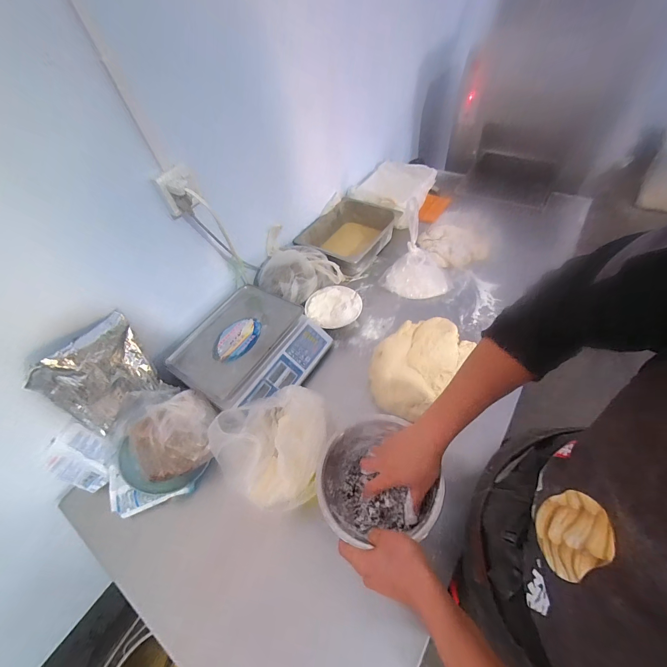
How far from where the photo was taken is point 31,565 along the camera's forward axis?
1.055m

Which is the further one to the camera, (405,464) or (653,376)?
(405,464)

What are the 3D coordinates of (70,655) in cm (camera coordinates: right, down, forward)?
(-90.6, 110.9, 108.4)

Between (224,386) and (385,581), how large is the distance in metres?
0.537

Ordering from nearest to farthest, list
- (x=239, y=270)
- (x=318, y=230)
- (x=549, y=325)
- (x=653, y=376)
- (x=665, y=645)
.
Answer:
(x=665, y=645)
(x=653, y=376)
(x=549, y=325)
(x=239, y=270)
(x=318, y=230)

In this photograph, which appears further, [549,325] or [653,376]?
[549,325]

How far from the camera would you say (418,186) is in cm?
128.0

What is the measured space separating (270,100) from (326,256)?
2.036ft

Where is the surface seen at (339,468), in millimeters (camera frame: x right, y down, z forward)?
(11, 257, 600)

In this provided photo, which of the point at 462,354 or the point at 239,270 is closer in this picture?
the point at 462,354

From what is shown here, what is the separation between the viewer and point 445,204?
4.269 ft

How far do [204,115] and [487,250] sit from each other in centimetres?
111.4

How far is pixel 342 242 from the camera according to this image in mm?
1235

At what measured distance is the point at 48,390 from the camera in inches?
24.58

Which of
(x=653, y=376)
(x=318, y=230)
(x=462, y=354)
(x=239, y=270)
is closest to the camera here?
(x=653, y=376)

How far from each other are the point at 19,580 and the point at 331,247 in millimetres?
1540

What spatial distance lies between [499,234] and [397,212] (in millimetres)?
378

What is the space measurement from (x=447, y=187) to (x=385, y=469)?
4.107ft

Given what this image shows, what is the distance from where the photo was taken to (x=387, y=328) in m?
0.948

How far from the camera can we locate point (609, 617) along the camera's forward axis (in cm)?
22.4

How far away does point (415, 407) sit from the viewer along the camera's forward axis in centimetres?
74.6

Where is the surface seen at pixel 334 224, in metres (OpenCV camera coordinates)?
(0.005, -0.408, 1.179)

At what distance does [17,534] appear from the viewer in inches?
41.15
